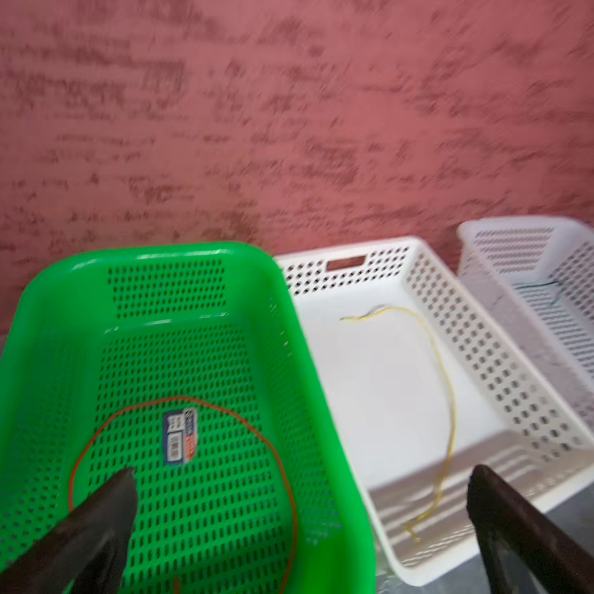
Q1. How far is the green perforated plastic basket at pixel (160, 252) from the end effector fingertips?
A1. 35.8 cm

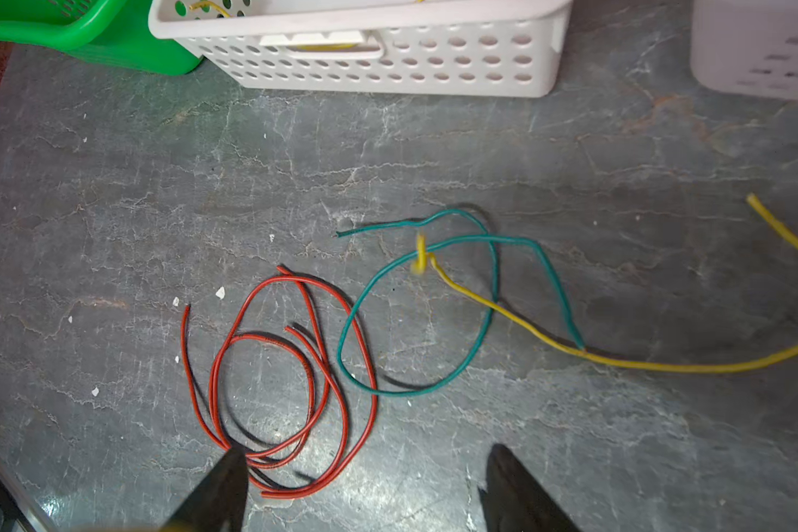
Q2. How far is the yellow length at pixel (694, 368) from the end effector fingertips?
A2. 16.6 cm

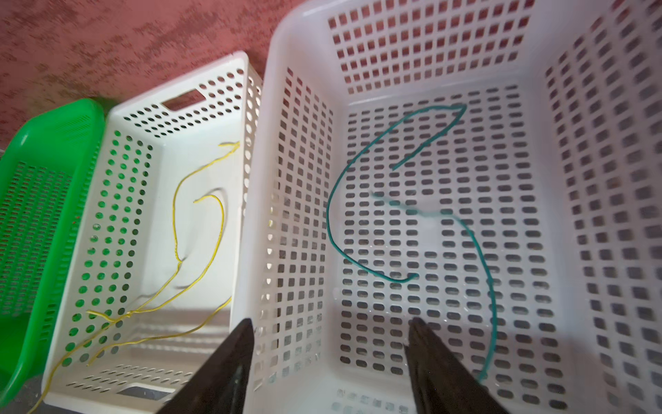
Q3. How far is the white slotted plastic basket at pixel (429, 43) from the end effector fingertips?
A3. 24.9 cm

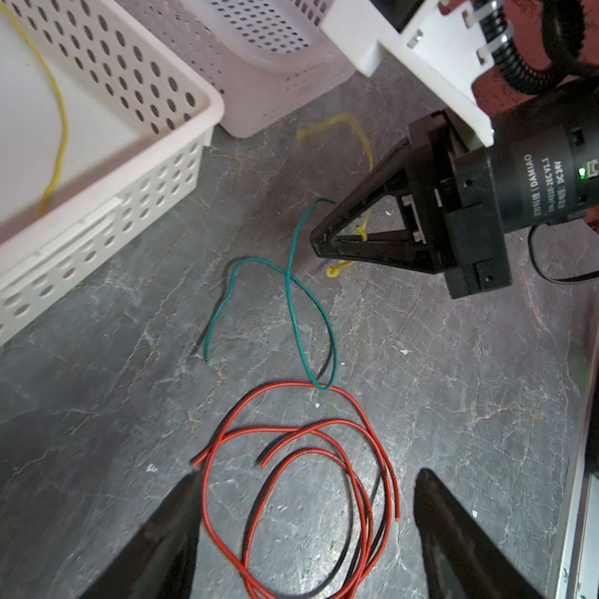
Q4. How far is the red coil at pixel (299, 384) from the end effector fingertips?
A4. 15.1 cm

